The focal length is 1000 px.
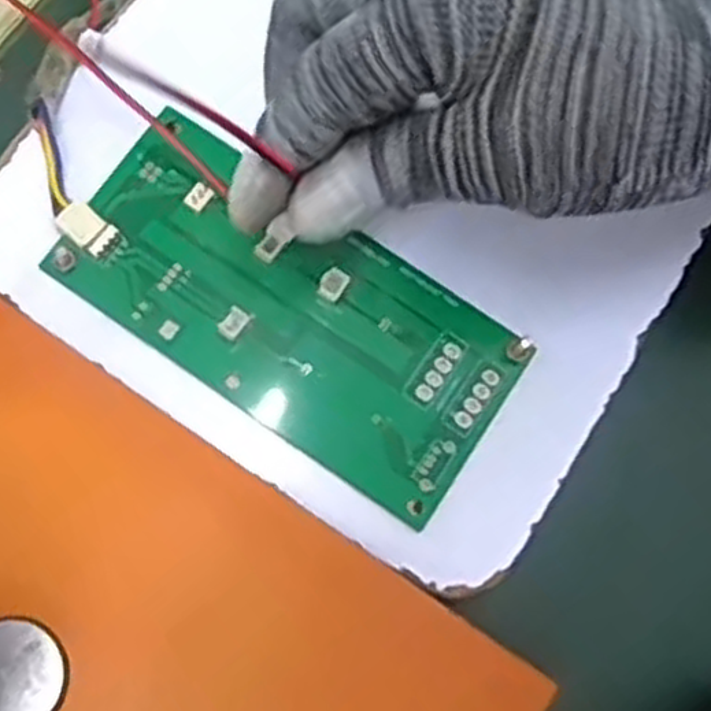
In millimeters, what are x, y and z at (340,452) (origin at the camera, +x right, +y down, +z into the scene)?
(-5, 28, 289)

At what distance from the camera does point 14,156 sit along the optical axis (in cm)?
29.8

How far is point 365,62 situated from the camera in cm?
22.7

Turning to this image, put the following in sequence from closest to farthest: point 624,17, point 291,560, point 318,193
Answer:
point 624,17 < point 318,193 < point 291,560

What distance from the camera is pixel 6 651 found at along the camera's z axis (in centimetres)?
25.5

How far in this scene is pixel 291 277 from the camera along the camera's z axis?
298 millimetres

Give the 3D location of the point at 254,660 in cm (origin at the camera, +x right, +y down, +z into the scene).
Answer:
(-2.9, 8.5, 27.8)

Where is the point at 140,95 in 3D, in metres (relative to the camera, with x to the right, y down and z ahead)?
(-0.067, -0.081, 0.304)

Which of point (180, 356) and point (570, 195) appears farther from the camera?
point (180, 356)

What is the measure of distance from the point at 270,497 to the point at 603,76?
5.61 inches

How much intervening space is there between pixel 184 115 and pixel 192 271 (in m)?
0.051

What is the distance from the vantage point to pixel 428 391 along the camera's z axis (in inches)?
11.65

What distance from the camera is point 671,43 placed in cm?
22.6

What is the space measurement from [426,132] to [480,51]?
0.026 metres

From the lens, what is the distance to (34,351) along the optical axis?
11.11 inches

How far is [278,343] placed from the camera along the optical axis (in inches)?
11.59

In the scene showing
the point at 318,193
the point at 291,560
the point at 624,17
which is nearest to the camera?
the point at 624,17

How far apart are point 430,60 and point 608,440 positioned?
18.9 centimetres

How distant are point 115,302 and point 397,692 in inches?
5.33

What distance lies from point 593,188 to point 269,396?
10.9cm

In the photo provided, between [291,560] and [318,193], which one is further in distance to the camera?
[291,560]

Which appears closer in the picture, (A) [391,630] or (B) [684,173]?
(B) [684,173]

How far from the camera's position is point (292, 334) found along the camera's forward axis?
0.295 meters
